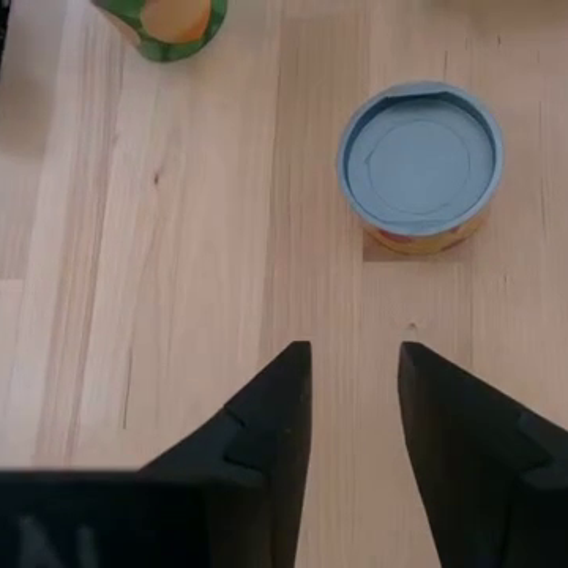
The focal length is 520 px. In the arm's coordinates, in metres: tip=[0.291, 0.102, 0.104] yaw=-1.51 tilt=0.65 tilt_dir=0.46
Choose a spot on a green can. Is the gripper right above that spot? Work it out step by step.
Green can: at (171, 26)
Spot straight below the gripper: (413, 388)
Gap right in the picture ~ -0.108 m
Gap up in the picture ~ 0.176 m
Picture right, in the arm's axes = (cos(yaw), sin(yaw)) = (cos(-1.51), sin(-1.51)) = (0.061, -0.998)
Picture up, in the arm's axes = (-sin(yaw), cos(yaw)) = (0.998, 0.061)
Move = gap right * picture right + gap up * picture up = -0.108 * (0.061, -0.998) + 0.176 * (0.998, 0.061) = (0.169, 0.119) m
Goal = tip + move = (0.291, 0.102) + (0.169, 0.119) = (0.460, 0.221) m
Length of the move = sqrt(0.169**2 + 0.119**2) = 0.207 m
Lined up (within 0.02 m)? 0.207 >= 0.02, so no
